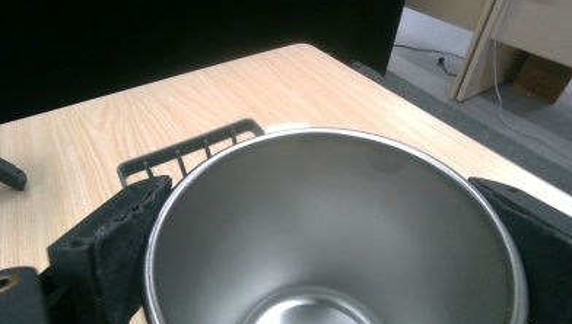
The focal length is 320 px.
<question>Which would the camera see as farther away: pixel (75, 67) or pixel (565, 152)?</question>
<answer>pixel (565, 152)</answer>
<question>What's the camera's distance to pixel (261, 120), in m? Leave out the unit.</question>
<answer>0.40</answer>
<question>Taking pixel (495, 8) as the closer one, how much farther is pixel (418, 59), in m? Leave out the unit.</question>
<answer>0.67</answer>
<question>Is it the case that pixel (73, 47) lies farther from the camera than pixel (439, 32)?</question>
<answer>no</answer>
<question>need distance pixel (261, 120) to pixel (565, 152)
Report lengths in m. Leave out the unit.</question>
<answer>1.54</answer>
